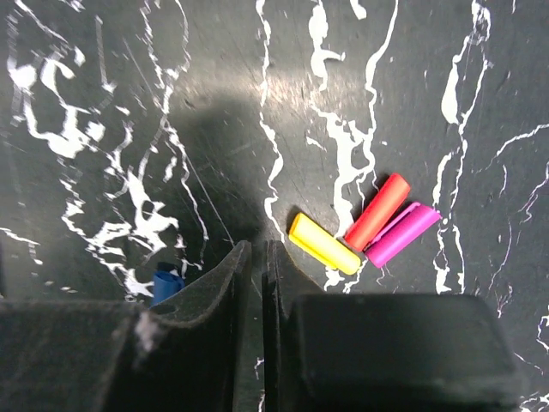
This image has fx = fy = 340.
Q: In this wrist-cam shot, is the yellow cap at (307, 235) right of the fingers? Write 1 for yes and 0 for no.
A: 1
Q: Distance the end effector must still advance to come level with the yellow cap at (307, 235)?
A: Close to 12 mm.
